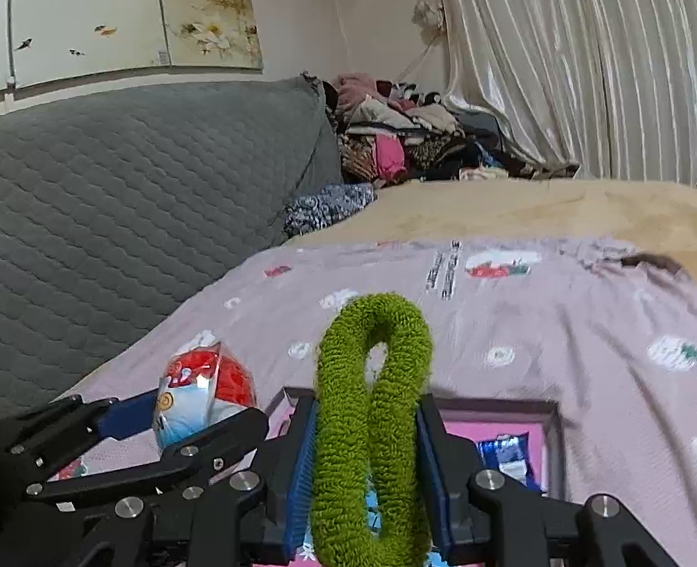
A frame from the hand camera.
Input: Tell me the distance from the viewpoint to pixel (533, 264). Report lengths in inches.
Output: 25.1 inches
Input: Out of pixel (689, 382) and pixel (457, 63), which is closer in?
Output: Pixel (689, 382)
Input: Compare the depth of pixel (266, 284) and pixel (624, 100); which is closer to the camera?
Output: Pixel (266, 284)
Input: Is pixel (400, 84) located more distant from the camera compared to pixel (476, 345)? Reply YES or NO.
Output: YES
